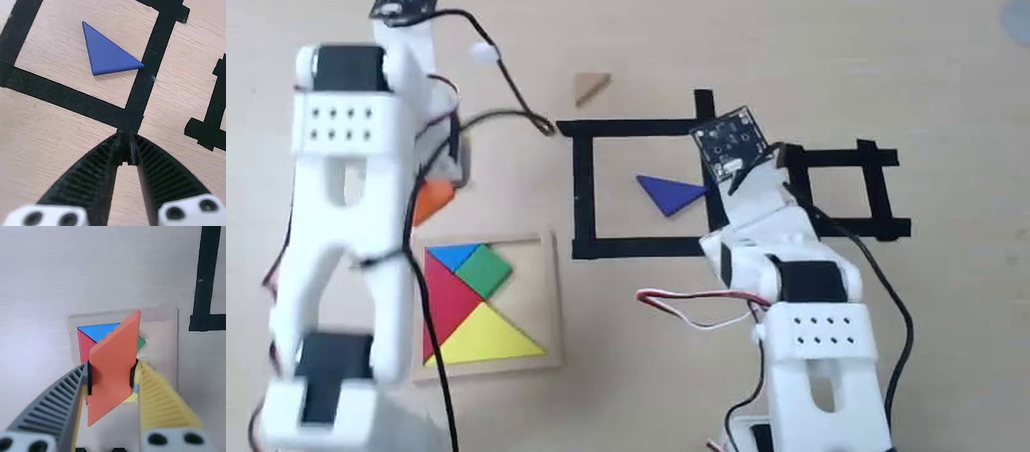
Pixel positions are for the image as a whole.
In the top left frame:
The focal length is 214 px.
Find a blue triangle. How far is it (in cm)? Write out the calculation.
Pixel: (108, 53)
Edges: (92, 73), (113, 42)
Apparent size = √((113 - 92)² + (73 - 42)²) = 37 px
Real size ≈ 3.4 cm
Distance = focal length × real size / apparent size = 214 × 3.4 / 37 = 19.7 cm
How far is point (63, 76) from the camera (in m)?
0.188
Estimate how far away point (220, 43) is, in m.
0.225
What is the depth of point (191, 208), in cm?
7.7
